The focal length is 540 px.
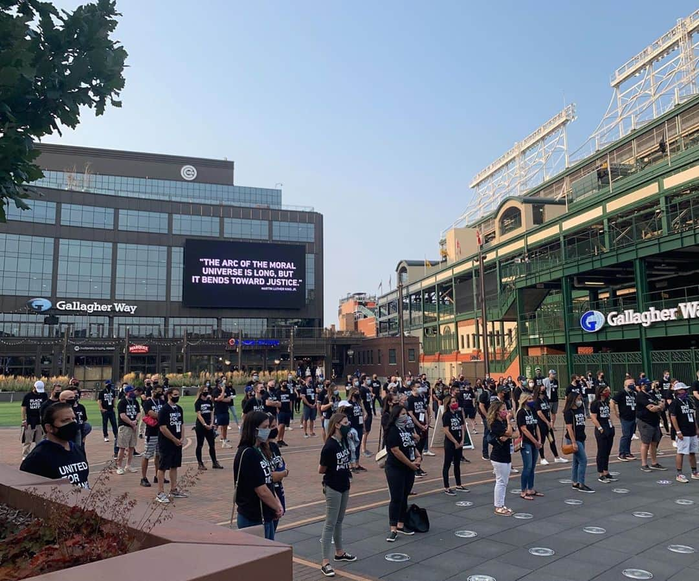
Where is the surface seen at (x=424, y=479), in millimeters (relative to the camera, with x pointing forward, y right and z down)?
(12094, 1696, 4243)

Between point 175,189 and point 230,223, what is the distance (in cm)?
1270

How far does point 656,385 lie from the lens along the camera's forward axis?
18.1 meters

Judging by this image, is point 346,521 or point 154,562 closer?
point 154,562

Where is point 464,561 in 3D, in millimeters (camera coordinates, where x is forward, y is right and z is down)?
(6781, 1449, 3424)

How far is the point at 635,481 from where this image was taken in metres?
11.4

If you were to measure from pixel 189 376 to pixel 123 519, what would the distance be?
4374cm

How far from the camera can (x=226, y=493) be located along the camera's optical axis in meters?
10.7

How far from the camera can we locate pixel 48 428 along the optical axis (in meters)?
5.59

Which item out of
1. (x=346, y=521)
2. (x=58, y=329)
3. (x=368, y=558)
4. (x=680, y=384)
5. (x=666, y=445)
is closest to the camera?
(x=368, y=558)

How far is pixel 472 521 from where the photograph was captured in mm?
8562

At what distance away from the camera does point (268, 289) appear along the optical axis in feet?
222

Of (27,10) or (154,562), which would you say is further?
(27,10)

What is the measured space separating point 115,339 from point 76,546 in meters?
61.8

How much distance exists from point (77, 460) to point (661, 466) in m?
12.8

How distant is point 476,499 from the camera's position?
9969mm

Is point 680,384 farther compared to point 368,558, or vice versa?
point 680,384

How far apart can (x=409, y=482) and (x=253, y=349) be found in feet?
196

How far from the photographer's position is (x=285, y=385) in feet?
63.8

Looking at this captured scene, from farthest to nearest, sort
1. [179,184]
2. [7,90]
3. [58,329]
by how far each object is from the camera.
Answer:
1. [179,184]
2. [58,329]
3. [7,90]

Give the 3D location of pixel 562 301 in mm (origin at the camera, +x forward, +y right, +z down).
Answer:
(37250, 14774, 740)

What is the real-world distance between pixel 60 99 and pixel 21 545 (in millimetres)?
3668

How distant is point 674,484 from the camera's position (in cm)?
1105
